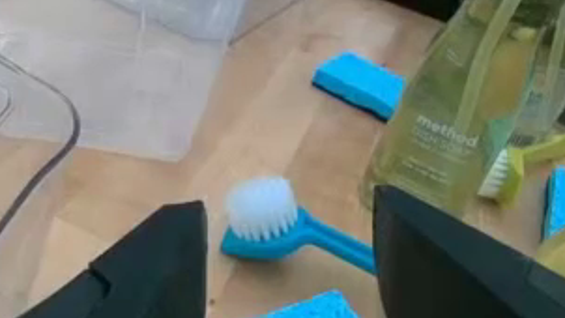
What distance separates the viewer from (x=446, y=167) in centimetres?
35.6

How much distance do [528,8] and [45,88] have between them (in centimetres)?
25.6

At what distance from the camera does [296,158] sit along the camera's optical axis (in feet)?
1.319

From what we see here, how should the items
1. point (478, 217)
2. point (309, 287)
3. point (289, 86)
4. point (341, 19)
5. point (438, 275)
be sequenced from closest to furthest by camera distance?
point (438, 275)
point (309, 287)
point (478, 217)
point (289, 86)
point (341, 19)

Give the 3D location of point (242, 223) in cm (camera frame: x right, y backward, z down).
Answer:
(-2.0, -30.2, 3.1)

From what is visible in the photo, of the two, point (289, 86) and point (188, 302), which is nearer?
point (188, 302)

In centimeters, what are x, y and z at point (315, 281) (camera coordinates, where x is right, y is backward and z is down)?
(1.6, -31.9, 6.2)

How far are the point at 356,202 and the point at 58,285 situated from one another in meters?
0.187

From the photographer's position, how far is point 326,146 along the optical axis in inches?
16.64

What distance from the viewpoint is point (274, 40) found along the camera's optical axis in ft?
1.771

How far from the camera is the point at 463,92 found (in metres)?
0.327

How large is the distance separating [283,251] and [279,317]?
42 mm

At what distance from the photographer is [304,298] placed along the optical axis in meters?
0.309

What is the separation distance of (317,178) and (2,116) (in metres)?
0.195

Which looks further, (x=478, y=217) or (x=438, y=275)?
(x=478, y=217)

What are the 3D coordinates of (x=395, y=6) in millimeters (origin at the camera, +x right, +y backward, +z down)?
(131, -710, -179)

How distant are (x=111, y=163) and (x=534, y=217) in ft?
0.917

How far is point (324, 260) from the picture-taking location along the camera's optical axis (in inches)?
13.08

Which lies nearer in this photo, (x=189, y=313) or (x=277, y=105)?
(x=189, y=313)

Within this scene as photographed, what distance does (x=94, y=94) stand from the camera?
1.087 feet

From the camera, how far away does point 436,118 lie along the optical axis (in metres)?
0.341

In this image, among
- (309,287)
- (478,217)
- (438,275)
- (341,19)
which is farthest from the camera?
(341,19)

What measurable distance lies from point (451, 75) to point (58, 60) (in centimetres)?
21.0
